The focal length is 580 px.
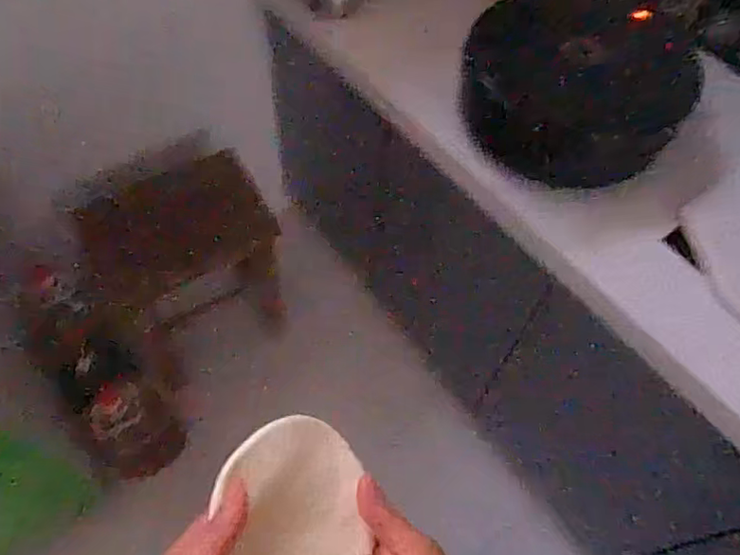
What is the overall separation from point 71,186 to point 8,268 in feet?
0.66

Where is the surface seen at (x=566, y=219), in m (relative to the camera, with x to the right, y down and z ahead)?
(0.290, -0.089, 0.888)

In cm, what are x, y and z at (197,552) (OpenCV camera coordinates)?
(-10.1, 15.8, 34.2)

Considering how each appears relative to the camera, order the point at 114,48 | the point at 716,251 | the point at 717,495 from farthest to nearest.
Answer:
the point at 114,48 > the point at 717,495 > the point at 716,251

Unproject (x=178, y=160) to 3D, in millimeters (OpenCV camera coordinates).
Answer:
(-394, -240, 1158)

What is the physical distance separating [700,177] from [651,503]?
20.89 inches

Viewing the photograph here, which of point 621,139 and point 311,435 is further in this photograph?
point 621,139

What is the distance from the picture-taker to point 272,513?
395 mm

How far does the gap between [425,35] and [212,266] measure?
1.977 ft

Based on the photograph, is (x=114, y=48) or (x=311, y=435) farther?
(x=114, y=48)

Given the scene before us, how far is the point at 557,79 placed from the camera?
0.84m

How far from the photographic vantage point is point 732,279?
76.9 cm

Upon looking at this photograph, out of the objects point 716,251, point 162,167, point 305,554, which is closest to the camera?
point 305,554

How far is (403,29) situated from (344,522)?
0.87 meters

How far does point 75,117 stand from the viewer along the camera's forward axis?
3.335 ft

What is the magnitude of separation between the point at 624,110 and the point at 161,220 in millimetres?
824

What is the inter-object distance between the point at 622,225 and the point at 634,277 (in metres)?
0.07

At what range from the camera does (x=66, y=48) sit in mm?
970

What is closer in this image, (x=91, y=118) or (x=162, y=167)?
(x=91, y=118)

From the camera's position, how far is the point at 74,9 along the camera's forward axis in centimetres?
95.2

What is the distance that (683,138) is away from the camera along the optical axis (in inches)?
30.70

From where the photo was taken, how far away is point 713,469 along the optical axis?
0.89 metres

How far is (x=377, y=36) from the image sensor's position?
101.1 cm
